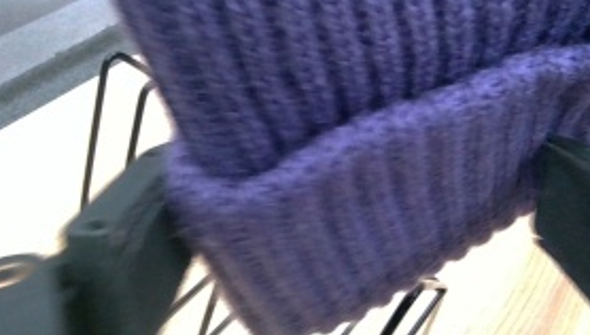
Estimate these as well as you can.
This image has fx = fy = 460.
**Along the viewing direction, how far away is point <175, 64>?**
Approximately 2.8 in

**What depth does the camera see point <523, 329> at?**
Approximately 11.8 in

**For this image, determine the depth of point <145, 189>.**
Approximately 2.9 in

